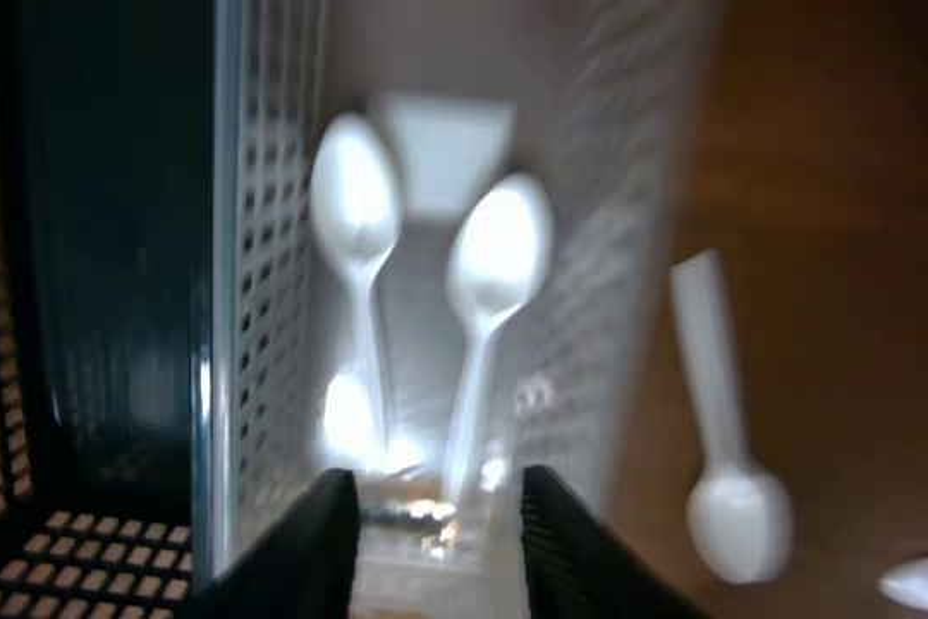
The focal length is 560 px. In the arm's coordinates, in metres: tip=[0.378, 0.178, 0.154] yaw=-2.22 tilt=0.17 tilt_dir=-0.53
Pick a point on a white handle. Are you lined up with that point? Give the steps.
White handle: at (700, 303)
Going straight down, the gripper lands at: (439, 291)
Gap right in the picture ≈ 0.120 m
Gap up in the picture ≈ -0.004 m
Picture right, in the arm's axes = (cos(yaw), sin(yaw)) = (cos(-2.22), sin(-2.22)) = (-0.605, -0.797)
Picture up, in the arm's axes = (-sin(yaw), cos(yaw)) = (0.797, -0.605)
Move = gap right × picture right + gap up × picture up = 0.120 × (-0.605, -0.797) + (-0.004) × (0.797, -0.605) = (-0.076, -0.093) m
Target = tip + move = (0.378, 0.178) + (-0.076, -0.093) = (0.302, 0.085) m
Distance to move = √((-0.076)² + (-0.093)²) = 0.120 m
Lined up (within 0.02 m)? 0.120 ≥ 0.02, so no
